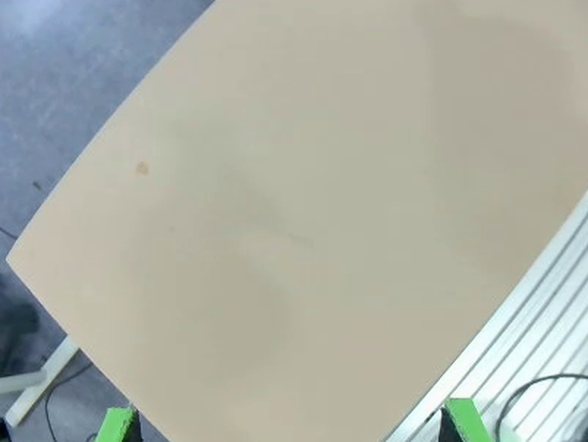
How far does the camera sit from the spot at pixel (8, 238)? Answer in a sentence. The spot at pixel (8, 238) has a depth from the camera of 178.8 cm.
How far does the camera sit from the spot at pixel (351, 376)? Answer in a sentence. The spot at pixel (351, 376) has a depth from the camera of 65.9 cm.
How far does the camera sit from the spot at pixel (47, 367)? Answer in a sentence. The spot at pixel (47, 367) has a depth from the camera of 161.9 cm.
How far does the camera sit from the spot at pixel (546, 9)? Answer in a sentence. The spot at pixel (546, 9) has a depth from the camera of 70.0 cm.
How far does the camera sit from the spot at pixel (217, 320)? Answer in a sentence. The spot at pixel (217, 320) has a depth from the camera of 69.9 cm.
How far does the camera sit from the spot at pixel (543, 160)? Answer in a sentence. The spot at pixel (543, 160) has a depth from the camera of 66.6 cm.
